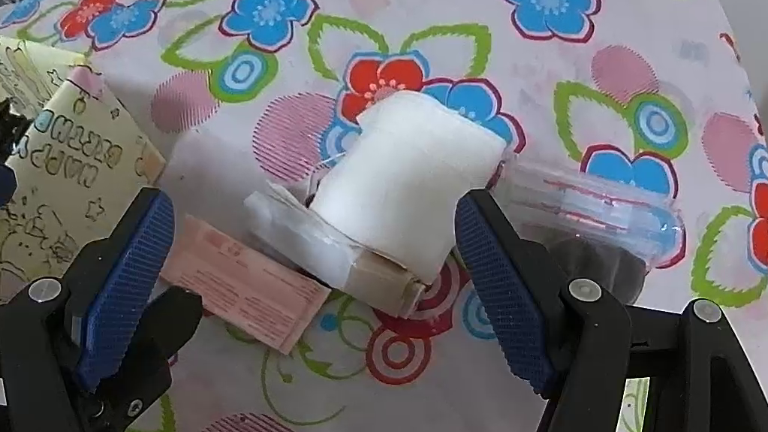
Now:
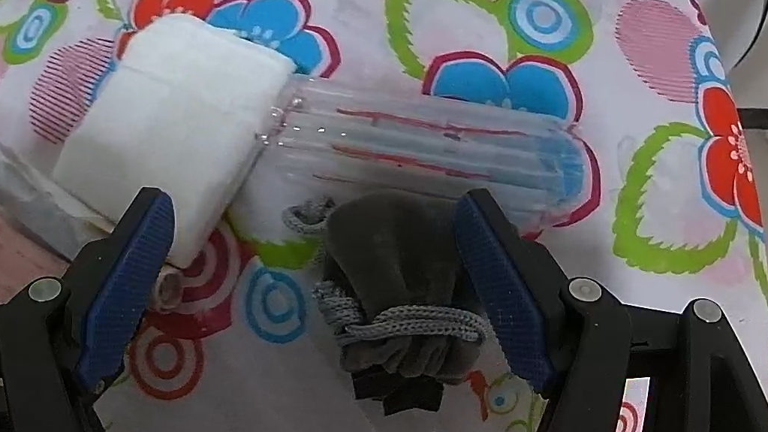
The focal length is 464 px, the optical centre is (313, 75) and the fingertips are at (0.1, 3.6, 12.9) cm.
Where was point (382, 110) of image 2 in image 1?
[566, 181]
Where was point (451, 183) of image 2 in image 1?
[607, 236]
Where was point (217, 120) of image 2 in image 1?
[457, 181]
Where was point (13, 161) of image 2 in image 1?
[278, 196]
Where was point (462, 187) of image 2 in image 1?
[613, 236]
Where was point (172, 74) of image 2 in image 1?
[420, 140]
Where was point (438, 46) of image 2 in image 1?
[589, 139]
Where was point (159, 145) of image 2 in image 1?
[415, 196]
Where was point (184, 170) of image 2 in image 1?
[434, 216]
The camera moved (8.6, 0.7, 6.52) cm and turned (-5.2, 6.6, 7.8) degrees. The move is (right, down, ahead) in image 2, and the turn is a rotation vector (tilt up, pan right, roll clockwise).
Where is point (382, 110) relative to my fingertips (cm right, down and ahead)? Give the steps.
In image 1: (566, 181)
Lens distortion: too large to triangulate
Depth by eye ≈ 15.3 cm
Right of the camera = (x - centre x) * depth / focal length = (382 - 313) * 15.3 / 464 = 2.3 cm
Down from the camera = (y - centre y) * depth / focal length = (110 - 75) * 15.3 / 464 = 1.2 cm
Offset = (right, down, depth) - fingertips = (2.3, 1.2, 15.3) - (0.1, 3.6, 12.9) = (2.2, -2.4, 2.4) cm
Would closing now pinch that exact spot? no
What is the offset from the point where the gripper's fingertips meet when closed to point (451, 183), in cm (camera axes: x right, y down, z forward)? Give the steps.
In image 1: (607, 236)
Lens distortion: too large to triangulate
Depth by eye ≈ 13.6 cm
Right of the camera ≈ 4.3 cm
Down from the camera ≈ 3.3 cm
Offset = (right, down, depth) - fingertips = (4.3, 3.3, 13.6) - (0.1, 3.6, 12.9) = (4.2, -0.3, 0.7) cm
Would closing now pinch that exact spot? maybe
